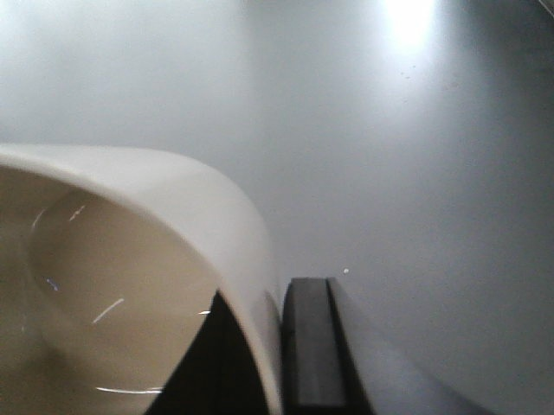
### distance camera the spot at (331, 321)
Around 99 millimeters

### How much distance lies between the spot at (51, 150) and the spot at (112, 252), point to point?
Around 65 millimeters

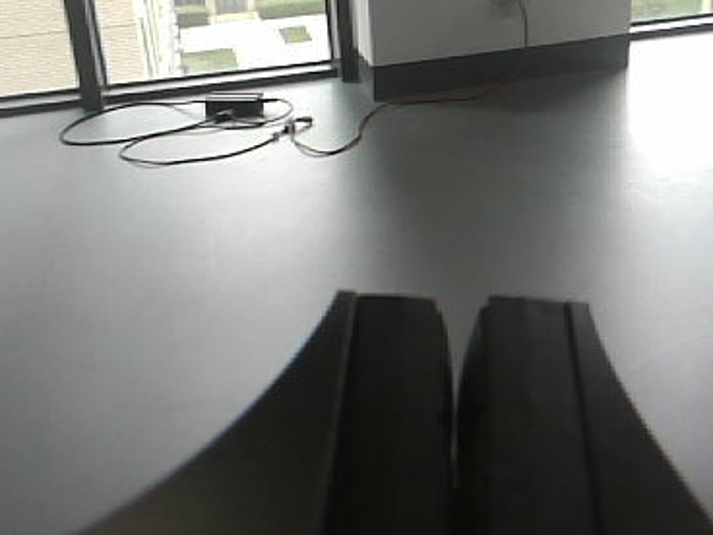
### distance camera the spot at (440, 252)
Around 2105 millimeters

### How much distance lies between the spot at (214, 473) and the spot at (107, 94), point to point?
Around 3019 millimeters

